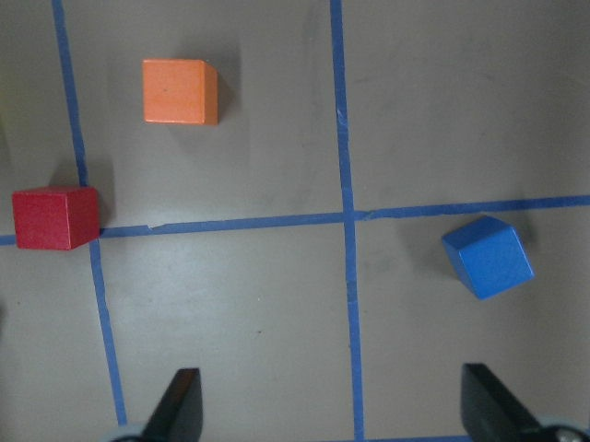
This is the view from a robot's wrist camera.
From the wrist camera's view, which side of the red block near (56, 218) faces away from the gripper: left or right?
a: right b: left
b

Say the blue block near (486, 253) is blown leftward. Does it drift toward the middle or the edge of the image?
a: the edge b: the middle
b

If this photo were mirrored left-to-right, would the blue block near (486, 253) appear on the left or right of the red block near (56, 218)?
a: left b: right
a

